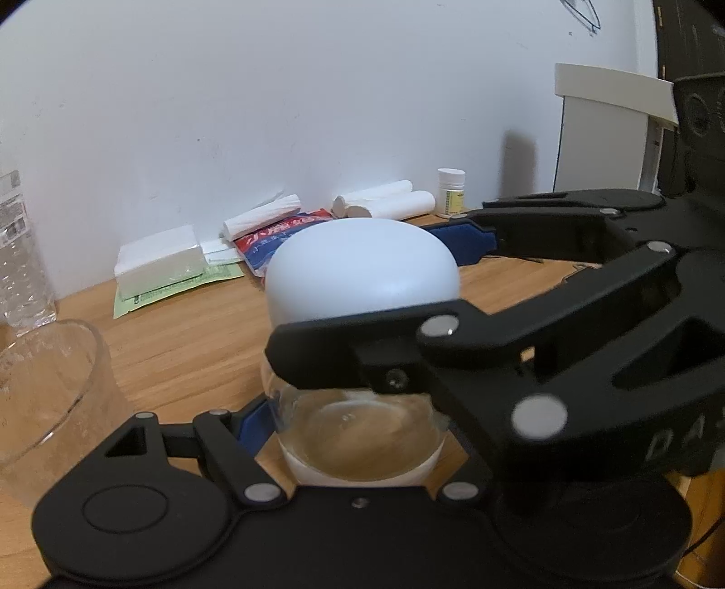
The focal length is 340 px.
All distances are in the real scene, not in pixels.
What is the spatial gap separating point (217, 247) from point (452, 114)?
16.75 inches

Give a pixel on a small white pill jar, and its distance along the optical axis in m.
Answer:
(451,192), 0.461 m

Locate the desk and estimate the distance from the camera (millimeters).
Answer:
(190, 335), 274 millimeters

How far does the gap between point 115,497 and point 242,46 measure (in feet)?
1.53

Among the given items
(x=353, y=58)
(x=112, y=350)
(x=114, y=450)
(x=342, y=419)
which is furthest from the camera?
(x=353, y=58)

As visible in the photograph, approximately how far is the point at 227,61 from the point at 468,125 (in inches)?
15.91

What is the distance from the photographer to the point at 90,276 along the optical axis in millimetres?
365

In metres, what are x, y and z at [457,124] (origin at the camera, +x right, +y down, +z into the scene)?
(0.169, -0.326, 0.507)

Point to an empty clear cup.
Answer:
(50, 389)

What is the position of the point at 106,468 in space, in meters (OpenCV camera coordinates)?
(-0.058, 0.035, 0.059)

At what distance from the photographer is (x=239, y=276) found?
355 mm

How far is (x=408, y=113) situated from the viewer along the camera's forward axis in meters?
0.46

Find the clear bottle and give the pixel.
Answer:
(360, 435)

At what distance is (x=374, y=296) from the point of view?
0.09 metres

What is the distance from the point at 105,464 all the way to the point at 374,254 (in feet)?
0.30

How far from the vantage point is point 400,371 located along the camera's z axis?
0.07 metres

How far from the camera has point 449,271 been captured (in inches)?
4.14

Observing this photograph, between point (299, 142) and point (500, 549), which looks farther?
point (299, 142)

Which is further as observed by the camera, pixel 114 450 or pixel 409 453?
pixel 409 453

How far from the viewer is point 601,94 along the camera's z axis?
32.1 cm

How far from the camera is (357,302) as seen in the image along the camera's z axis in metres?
0.09
